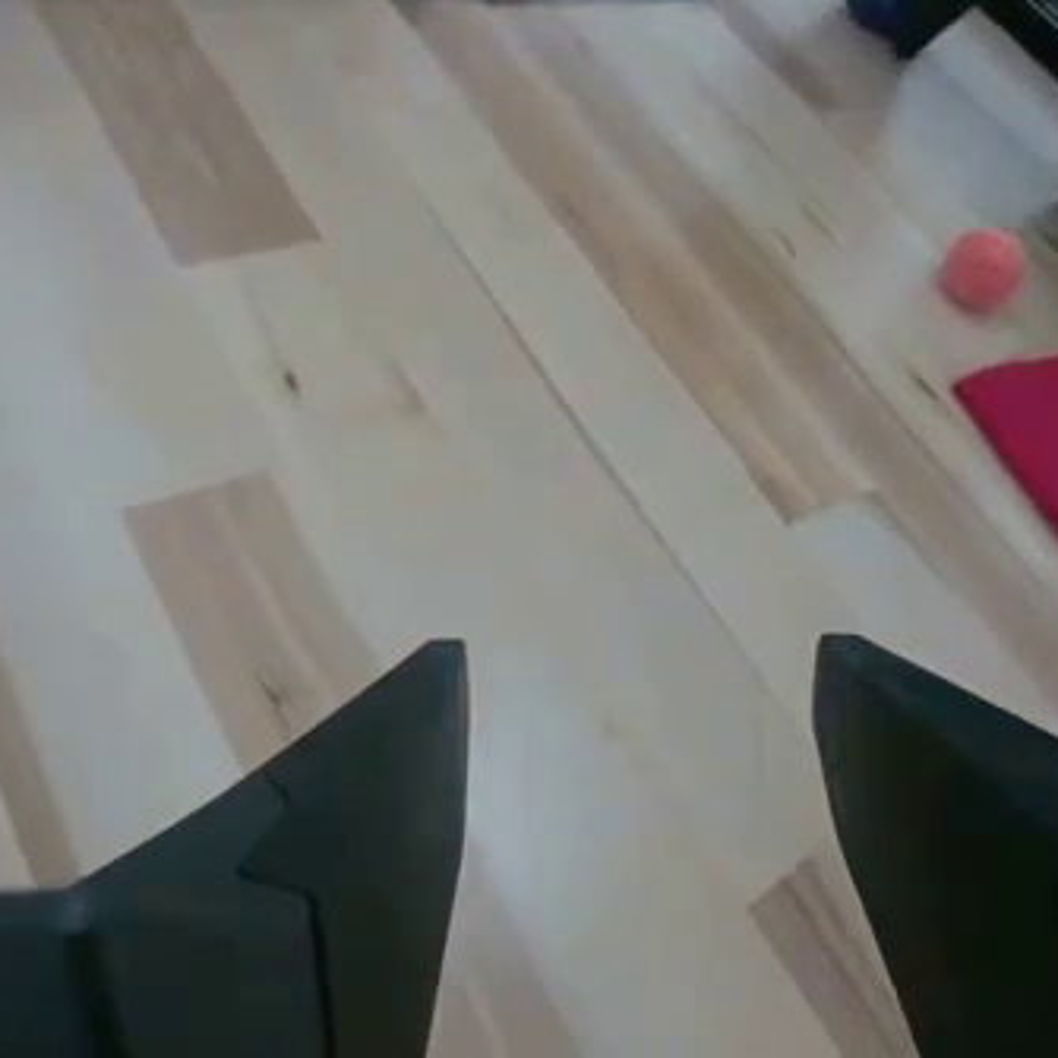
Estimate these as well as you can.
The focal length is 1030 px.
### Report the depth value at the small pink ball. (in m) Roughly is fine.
about 0.41 m

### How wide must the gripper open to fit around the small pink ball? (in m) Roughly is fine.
about 0.03 m

